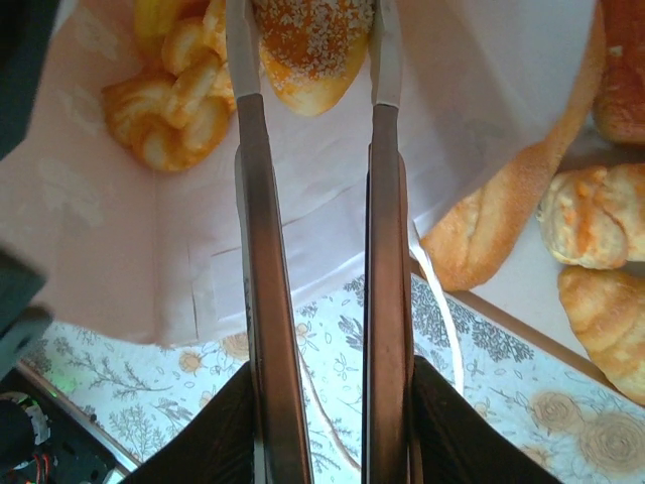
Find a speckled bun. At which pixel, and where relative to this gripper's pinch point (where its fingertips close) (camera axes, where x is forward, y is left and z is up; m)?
[307,77], offset (0.044, 0.008, 0.092)

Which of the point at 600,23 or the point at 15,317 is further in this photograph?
the point at 600,23

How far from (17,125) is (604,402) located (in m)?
0.338

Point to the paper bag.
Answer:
(122, 242)

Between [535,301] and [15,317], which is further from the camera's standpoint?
[535,301]

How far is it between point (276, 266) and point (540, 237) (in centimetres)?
23.4

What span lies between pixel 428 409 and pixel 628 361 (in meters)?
0.225

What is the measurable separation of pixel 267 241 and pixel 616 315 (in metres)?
0.232

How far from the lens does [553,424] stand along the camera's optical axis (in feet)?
0.891

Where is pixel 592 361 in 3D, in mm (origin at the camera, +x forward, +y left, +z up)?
(252, -174, -75)

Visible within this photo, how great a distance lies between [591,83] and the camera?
0.722 ft

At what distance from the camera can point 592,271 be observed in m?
0.234

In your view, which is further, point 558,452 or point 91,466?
point 91,466

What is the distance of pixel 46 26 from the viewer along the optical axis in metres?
0.073

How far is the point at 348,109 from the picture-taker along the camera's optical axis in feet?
0.676

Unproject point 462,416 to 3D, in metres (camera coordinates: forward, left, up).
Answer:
(0.063, -0.022, -0.028)

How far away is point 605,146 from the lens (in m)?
0.248

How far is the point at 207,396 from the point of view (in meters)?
0.336

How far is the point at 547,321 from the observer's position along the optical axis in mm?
266
